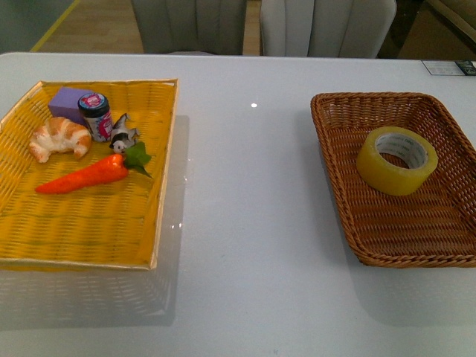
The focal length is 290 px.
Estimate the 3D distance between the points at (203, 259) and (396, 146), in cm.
39.2
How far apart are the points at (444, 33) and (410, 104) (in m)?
1.015
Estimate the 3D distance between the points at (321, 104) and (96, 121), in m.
0.419
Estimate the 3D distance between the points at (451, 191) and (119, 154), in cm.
56.2
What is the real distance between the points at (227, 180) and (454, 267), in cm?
34.6
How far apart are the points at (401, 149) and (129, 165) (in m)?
0.482
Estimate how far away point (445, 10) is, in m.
1.304
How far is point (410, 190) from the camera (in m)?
0.487
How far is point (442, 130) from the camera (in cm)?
52.7
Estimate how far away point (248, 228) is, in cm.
45.9
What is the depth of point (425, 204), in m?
0.470
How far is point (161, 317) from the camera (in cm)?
38.4
